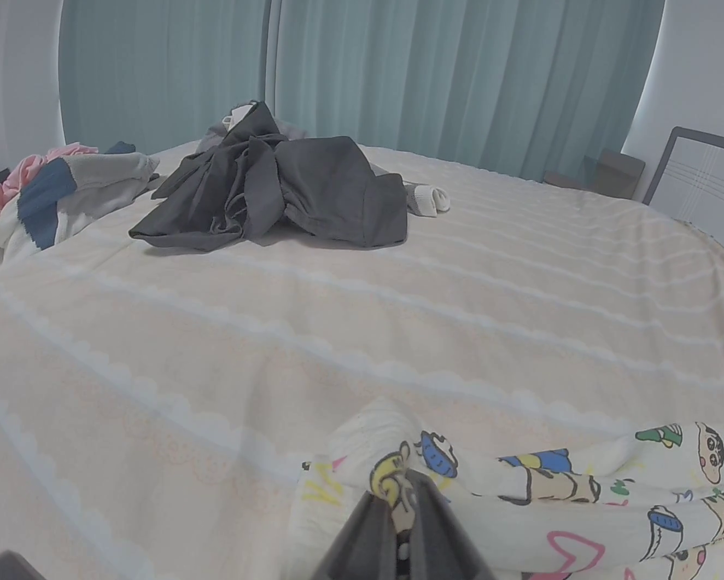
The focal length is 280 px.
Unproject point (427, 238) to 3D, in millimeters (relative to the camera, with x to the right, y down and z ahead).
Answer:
(82, -66, 352)

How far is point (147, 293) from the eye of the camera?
8.94 inches

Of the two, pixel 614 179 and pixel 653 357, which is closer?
pixel 653 357

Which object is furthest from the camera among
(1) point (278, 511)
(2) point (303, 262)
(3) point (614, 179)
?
(3) point (614, 179)

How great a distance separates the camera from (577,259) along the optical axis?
362mm

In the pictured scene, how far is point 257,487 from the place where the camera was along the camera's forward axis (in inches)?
4.28

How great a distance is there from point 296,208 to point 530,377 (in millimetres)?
258

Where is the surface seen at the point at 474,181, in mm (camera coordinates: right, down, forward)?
(307, -311, 742)

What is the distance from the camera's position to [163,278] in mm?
246

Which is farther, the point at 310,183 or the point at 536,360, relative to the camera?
the point at 310,183

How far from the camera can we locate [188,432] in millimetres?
129

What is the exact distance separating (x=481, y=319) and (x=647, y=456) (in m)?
0.15

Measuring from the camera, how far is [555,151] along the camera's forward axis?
3.883 feet

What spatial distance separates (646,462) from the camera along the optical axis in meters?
0.09

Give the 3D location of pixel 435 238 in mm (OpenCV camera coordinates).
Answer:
(91, -67, 354)

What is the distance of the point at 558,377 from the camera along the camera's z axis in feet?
0.54

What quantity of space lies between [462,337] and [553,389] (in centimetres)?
7.4

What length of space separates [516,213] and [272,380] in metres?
0.55

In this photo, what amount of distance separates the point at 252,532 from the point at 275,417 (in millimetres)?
59

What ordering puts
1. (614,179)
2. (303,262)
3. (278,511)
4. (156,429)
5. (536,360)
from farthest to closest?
(614,179), (303,262), (536,360), (156,429), (278,511)

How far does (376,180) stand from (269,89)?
4.067ft

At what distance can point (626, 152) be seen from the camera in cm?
98.1

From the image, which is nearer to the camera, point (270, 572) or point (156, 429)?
point (270, 572)
